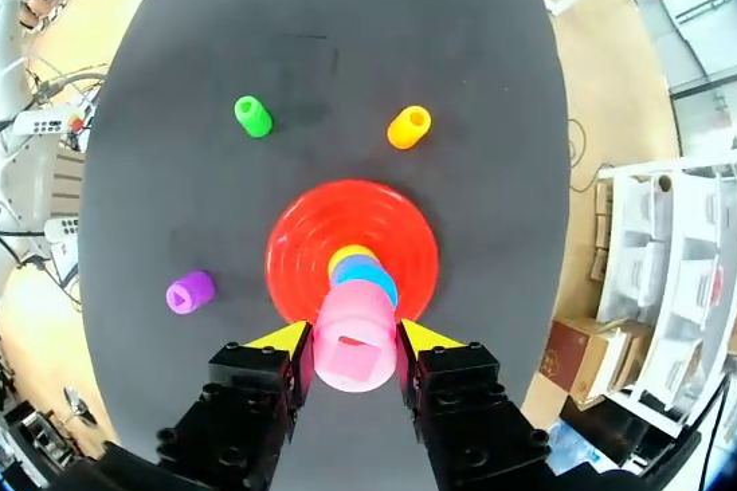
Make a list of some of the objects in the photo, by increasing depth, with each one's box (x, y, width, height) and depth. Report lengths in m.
1. green plastic cylinder: [234, 95, 39, 43]; 0.222 m
2. purple plastic cylinder: [166, 271, 49, 44]; 0.235 m
3. orange plastic cylinder: [387, 106, 44, 44]; 0.239 m
4. red plate: [266, 180, 173, 142]; 0.263 m
5. cardboard box: [595, 215, 16, 33]; 1.120 m
6. cardboard box: [589, 248, 19, 34]; 1.121 m
7. cardboard box: [595, 181, 17, 35]; 1.121 m
8. cardboard box: [521, 372, 47, 59]; 1.156 m

